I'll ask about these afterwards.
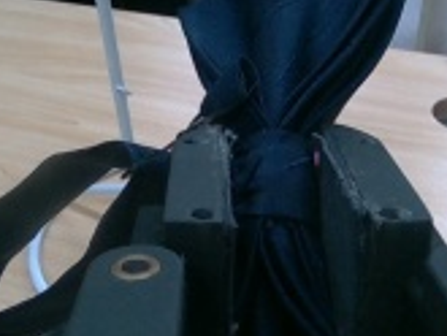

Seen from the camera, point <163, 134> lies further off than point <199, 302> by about 12.4 in.
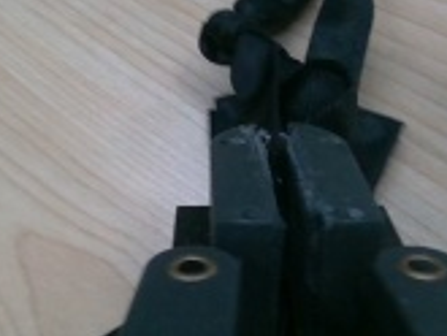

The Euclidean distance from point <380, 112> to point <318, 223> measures 3.2 in.
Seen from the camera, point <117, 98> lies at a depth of 6.4 in.
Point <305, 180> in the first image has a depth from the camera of 3.9 in.
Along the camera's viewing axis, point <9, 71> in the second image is 6.8 in out.
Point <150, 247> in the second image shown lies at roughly 5.3 in from the camera.
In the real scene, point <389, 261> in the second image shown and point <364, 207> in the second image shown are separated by 0.3 in, point to point.
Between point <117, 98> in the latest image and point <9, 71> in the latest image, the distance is 1.5 in.
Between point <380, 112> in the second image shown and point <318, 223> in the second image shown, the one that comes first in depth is point <318, 223> in the second image shown.
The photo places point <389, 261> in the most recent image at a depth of 2.8 in.
